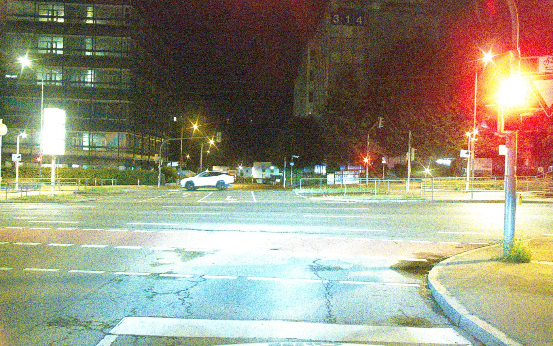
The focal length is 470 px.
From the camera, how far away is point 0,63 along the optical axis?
192 ft

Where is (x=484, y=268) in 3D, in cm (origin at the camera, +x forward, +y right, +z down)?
(775, 339, 156)

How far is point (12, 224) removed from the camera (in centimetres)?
1319

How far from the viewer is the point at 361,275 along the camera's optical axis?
746 centimetres

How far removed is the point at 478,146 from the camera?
2046 inches

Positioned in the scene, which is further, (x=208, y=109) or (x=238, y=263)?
(x=208, y=109)

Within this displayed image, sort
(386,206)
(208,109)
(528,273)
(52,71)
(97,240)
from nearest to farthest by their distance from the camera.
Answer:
1. (528,273)
2. (97,240)
3. (386,206)
4. (208,109)
5. (52,71)

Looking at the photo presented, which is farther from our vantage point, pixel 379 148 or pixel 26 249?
pixel 379 148

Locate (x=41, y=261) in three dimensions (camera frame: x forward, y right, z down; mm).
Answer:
(7816, -4028, 1453)

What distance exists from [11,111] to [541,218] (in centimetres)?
6085

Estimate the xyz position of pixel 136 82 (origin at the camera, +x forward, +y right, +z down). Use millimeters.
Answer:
(59717, -18622, -10677)

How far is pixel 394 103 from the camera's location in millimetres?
53145

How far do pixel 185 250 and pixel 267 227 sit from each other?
4.61m

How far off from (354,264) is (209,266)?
8.32 feet

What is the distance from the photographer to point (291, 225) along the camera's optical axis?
45.6ft

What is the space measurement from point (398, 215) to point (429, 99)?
38.7 meters

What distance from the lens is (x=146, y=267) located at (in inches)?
299

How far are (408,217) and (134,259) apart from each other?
1139 cm

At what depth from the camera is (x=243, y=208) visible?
782 inches

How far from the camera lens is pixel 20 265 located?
24.3 feet

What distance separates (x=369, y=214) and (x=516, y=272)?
10.3 meters

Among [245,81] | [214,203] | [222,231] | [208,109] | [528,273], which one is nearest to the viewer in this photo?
[528,273]

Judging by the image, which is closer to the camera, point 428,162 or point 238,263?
point 238,263
